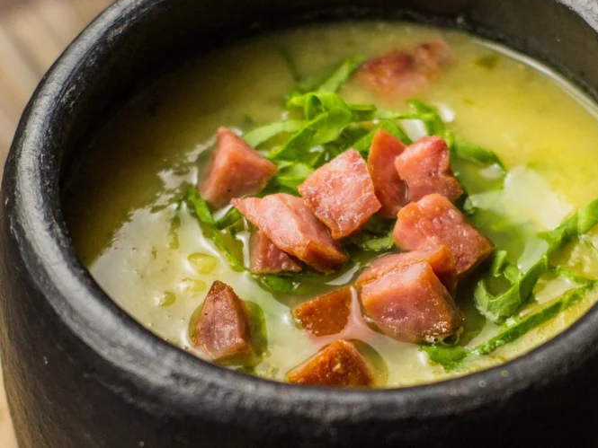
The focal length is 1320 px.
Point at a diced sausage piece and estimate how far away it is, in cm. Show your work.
Position in the image: (293, 229)
Opposite edges: (233, 199), (343, 264)
Apparent size = √((343 − 233)² + (264 − 199)²) = 128 px
Real size ≈ 2.4 cm
Distance = focal length × real size ÷ apparent size = 1320 × 2.4 ÷ 128 = 24.8 cm
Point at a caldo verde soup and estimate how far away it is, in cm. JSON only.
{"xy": [361, 206], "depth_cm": 24.9}
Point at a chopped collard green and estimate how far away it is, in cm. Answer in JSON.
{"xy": [516, 324], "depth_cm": 23.6}
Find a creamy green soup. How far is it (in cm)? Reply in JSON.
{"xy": [468, 107], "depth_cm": 28.4}
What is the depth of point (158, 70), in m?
0.287
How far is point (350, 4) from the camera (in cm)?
30.2
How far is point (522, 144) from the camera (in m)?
0.275
